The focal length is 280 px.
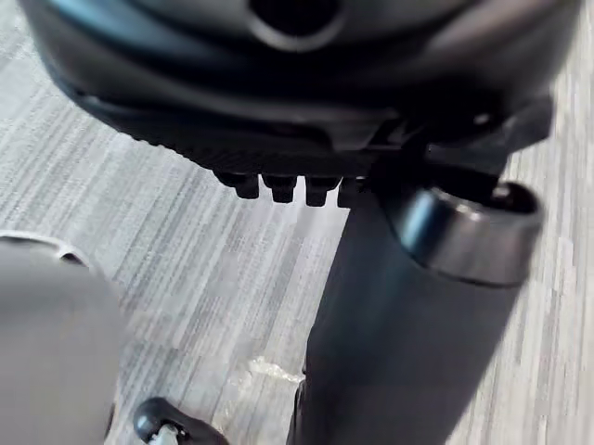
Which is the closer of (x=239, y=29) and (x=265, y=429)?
(x=239, y=29)

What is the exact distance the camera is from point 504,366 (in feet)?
2.315

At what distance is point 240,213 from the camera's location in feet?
1.803

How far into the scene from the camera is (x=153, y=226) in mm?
500

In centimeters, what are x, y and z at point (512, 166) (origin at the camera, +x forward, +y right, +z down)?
(82.4, 61.2, -21.4)

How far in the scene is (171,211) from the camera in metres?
0.512

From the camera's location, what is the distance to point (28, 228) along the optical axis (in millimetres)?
441

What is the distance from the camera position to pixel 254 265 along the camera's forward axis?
0.543m

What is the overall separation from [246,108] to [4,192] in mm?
627

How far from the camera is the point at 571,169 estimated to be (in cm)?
91.6

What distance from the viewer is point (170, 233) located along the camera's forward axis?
506 mm

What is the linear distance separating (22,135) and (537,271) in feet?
4.027

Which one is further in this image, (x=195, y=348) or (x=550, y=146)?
(x=550, y=146)

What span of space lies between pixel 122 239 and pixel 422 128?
1.820 ft

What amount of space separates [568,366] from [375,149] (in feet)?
3.628

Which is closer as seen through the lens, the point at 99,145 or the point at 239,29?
the point at 239,29

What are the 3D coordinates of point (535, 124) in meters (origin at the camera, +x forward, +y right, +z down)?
(0.047, 0.039, -0.020)

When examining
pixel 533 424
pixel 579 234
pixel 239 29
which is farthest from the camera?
pixel 579 234

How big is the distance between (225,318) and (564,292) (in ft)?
3.181

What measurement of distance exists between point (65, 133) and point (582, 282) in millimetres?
1372

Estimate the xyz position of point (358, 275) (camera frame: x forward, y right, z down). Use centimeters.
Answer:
(5.0, 0.9, 0.7)

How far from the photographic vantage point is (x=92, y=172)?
483mm

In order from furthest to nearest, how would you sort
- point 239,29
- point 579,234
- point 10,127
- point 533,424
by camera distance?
1. point 579,234
2. point 533,424
3. point 10,127
4. point 239,29
